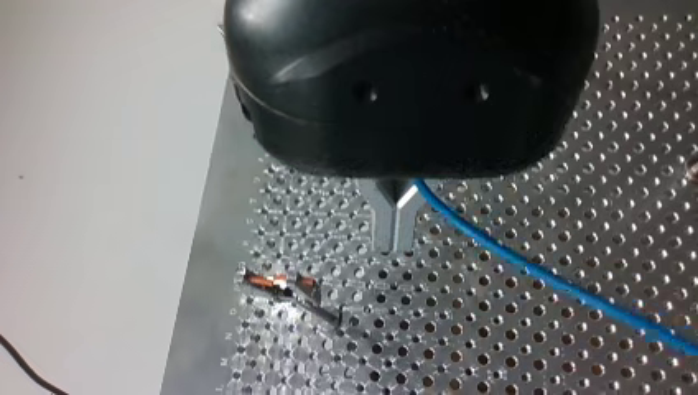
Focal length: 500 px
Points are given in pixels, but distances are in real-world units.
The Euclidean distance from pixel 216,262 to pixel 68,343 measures 144 millimetres.
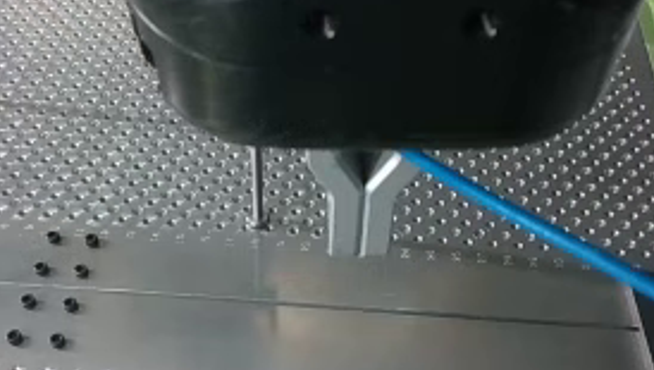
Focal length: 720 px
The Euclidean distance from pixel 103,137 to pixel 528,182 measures 378 millimetres.
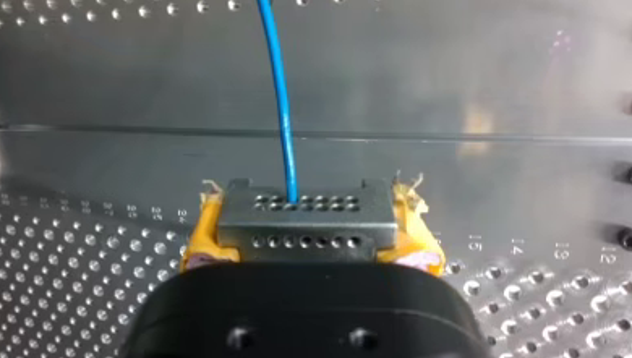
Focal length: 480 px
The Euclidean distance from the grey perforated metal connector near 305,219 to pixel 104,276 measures 286 millimetres.
